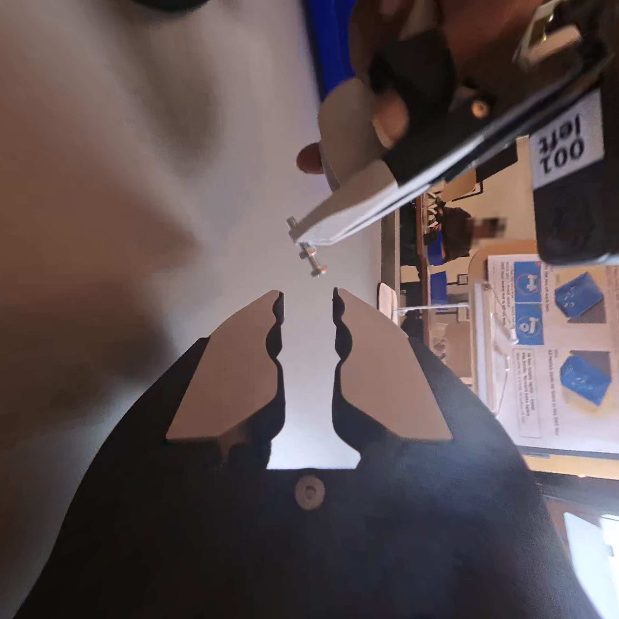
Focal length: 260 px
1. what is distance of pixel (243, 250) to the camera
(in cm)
16.3
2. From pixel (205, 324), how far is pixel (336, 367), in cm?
18.3
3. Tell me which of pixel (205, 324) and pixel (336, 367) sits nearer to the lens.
pixel (205, 324)
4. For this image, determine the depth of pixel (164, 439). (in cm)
6.2
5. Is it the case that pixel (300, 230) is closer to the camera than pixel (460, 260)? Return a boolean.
True
